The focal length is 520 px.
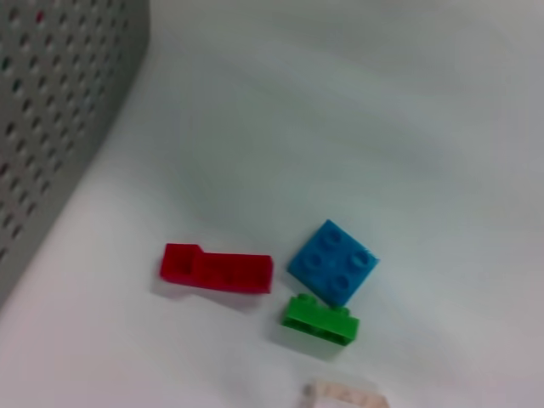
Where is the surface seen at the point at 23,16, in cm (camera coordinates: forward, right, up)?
(15.5, -7.2, 5.7)

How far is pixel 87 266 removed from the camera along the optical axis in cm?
23.3

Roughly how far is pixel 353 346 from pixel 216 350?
0.202 ft

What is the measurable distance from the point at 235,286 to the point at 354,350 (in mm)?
61

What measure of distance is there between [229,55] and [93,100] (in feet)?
0.320

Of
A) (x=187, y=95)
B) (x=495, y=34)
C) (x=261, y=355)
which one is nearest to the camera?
(x=261, y=355)

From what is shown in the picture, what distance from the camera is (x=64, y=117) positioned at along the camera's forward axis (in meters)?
0.202

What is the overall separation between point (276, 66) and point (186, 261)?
5.13 inches

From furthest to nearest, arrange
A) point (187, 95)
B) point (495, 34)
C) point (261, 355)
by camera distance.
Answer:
1. point (495, 34)
2. point (187, 95)
3. point (261, 355)

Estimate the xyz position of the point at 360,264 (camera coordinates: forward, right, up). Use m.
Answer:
(0.241, 0.044, -0.027)

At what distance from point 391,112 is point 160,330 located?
0.172m

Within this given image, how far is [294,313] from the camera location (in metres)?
0.223

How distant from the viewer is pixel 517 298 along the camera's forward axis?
0.256 metres

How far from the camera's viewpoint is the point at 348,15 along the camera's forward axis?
322 mm

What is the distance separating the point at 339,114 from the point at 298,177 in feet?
0.157

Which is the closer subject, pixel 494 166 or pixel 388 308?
pixel 388 308

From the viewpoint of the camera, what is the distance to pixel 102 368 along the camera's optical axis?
216 mm

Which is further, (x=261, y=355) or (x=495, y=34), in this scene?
(x=495, y=34)

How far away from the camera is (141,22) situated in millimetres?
252

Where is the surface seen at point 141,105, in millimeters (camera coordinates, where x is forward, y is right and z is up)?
(272, -65, 53)

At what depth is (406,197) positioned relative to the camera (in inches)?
10.68

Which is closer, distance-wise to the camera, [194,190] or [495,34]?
[194,190]

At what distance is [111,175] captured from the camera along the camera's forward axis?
25.3 centimetres
